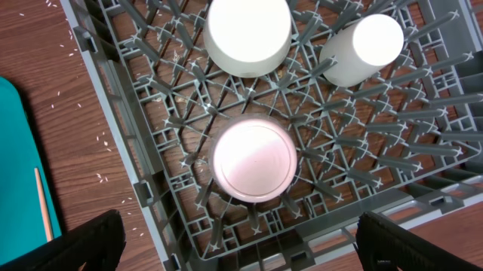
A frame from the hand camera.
> Of the two ends of the x-interval covering the white cup located at column 364, row 46 and the small cup located at column 247, row 32, which, left or right, is set by the small cup located at column 247, row 32?
[a] right
[b] left
[b] left
> If a line-scan sensor read this frame column by column starting from the left edge, which would it capture first, the small cup located at column 247, row 32 or the white cup located at column 364, row 46?
[a] the small cup
[b] the white cup
[a] the small cup
